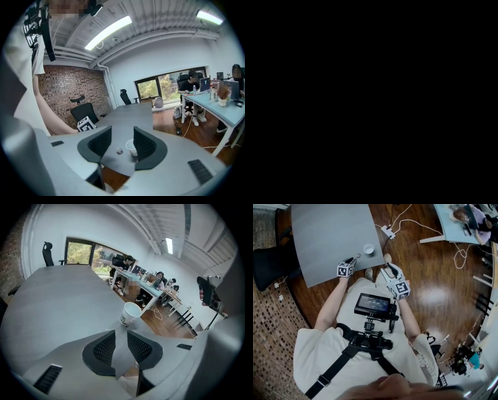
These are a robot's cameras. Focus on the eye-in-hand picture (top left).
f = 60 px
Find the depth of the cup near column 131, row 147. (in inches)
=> approximately 10.9 in
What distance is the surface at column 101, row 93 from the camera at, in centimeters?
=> approximately 241.2 cm
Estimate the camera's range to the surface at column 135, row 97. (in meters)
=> approximately 2.379 m
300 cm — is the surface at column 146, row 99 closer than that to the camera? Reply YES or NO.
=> YES
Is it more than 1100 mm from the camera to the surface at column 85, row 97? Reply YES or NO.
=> YES
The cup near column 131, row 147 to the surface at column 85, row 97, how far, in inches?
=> approximately 77.0 in
